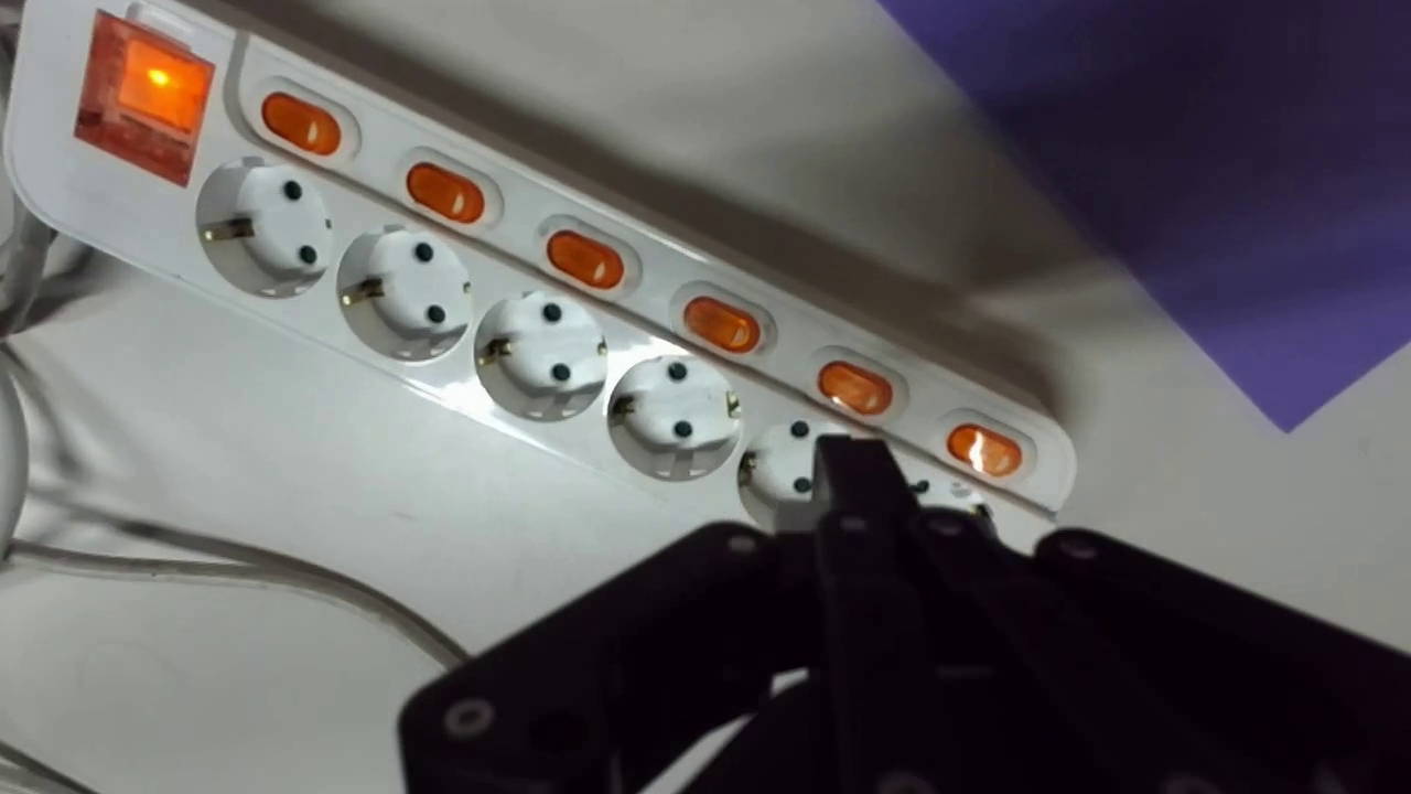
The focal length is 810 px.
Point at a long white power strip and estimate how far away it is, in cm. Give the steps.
Location: (213, 158)
Edge pixels: (468, 420), (574, 190)
Size in pixels = sqrt((574 - 468)**2 + (420 - 190)**2) = 253 px
Actual size ~ 7.4 cm
Depth = focal length * actual size / size in pixels = 810 * 7.4 / 253 = 23.7 cm
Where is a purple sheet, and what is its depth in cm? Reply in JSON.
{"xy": [1203, 117], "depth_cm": 23.4}
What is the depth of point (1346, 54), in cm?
22.6
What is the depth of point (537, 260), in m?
0.23
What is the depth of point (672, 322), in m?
0.23
